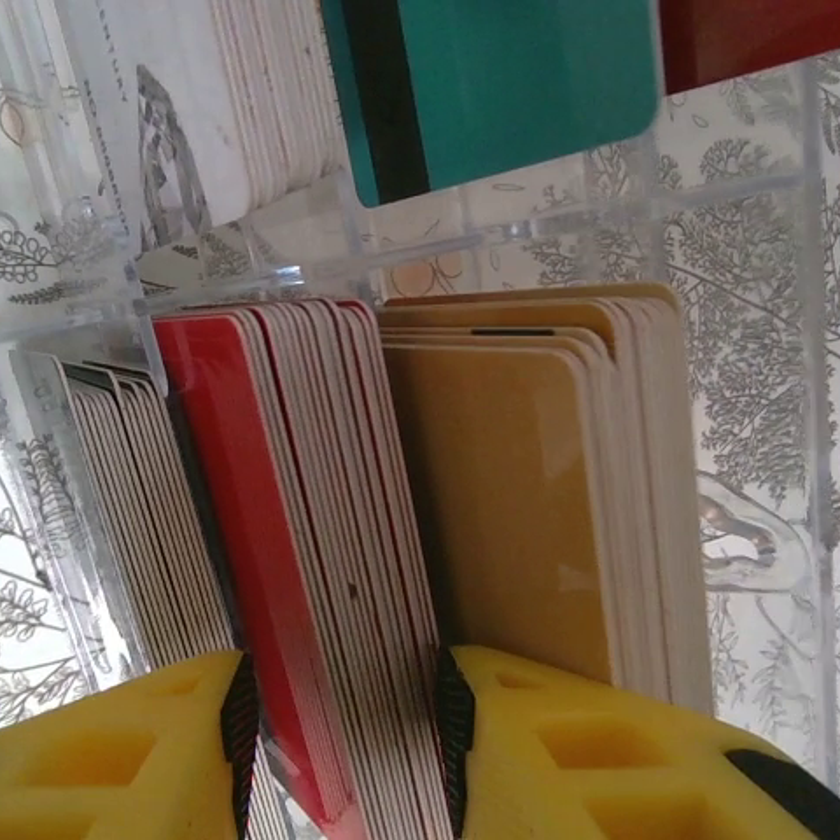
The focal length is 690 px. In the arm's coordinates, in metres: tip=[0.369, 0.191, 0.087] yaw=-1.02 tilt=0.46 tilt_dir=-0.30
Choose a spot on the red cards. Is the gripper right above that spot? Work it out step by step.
Red cards: pixel (265, 525)
Spot straight below the gripper: (348, 679)
Offset right in the image ≈ -0.011 m
Offset up in the image ≈ 0.023 m
Image right, in the arm's axes = (cos(yaw), sin(yaw)) = (cos(-1.02), sin(-1.02)) = (0.523, -0.852)
Image up, in the arm's axes = (-sin(yaw), cos(yaw)) = (0.852, 0.523)
Move = offset right × image right + offset up × image up = -0.011 × (0.523, -0.852) + 0.023 × (0.852, 0.523) = (0.014, 0.021) m
New position = tip + move = (0.369, 0.191) + (0.014, 0.021) = (0.383, 0.212) m
Distance to move = √(0.014² + 0.021²) = 0.025 m
Lined up (within 0.02 m)? 0.025 ≥ 0.02, so no
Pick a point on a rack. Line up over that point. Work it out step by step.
Rack: pixel (37, 210)
Spot straight below the gripper: (348, 679)
Offset right in the image ≈ -0.038 m
Offset up in the image ≈ 0.072 m
Image right, in the arm's axes = (cos(yaw), sin(yaw)) = (cos(-1.02), sin(-1.02)) = (0.523, -0.852)
Image up, in the arm's axes = (-sin(yaw), cos(yaw)) = (0.852, 0.523)
Move = offset right × image right + offset up × image up = -0.038 × (0.523, -0.852) + 0.072 × (0.852, 0.523) = (0.041, 0.070) m
New position = tip + move = (0.369, 0.191) + (0.041, 0.070) = (0.410, 0.261) m
Distance to move = √(0.041² + 0.070²) = 0.081 m
Lined up already (within 0.02 m)? 0.081 ≥ 0.02, so no
